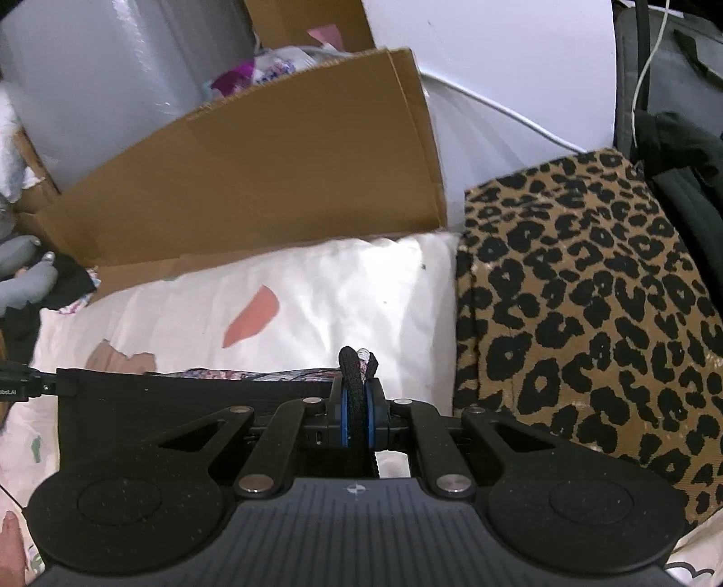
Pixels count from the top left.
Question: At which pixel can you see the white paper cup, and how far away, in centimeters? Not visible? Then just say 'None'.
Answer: None

Question: Give me the depth of the leopard-print cloth at (587, 307). Not visible? Then just say 'None'.
Answer: approximately 15.5 centimeters

Question: Which lies at a shorter distance from the camera: the spot at (589, 295) or the spot at (590, 504)?
Answer: the spot at (590, 504)

